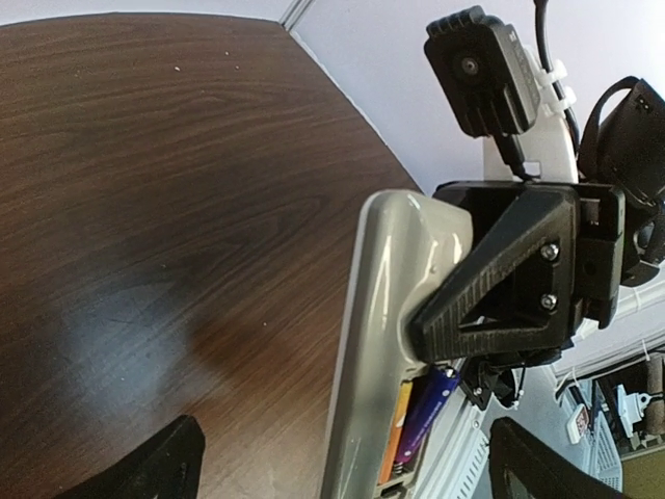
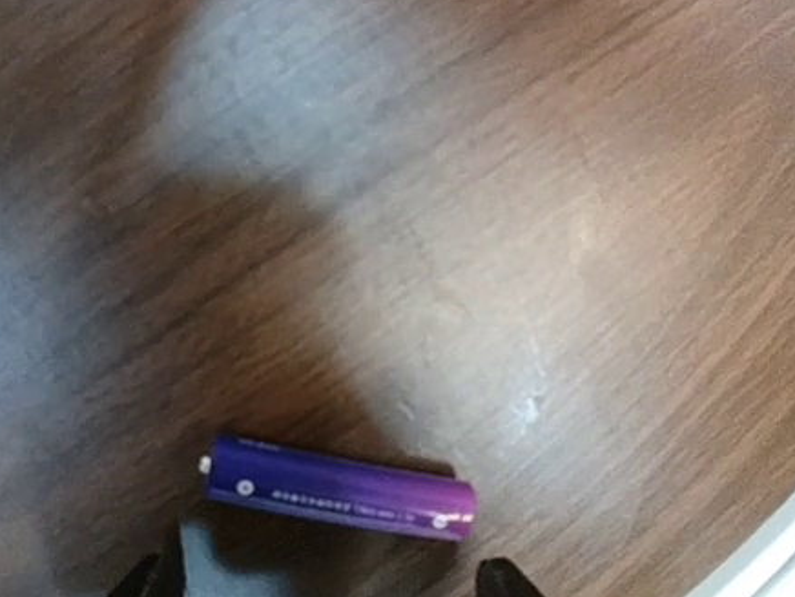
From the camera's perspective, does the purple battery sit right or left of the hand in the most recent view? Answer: left
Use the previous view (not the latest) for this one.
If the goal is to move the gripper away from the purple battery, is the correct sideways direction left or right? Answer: left
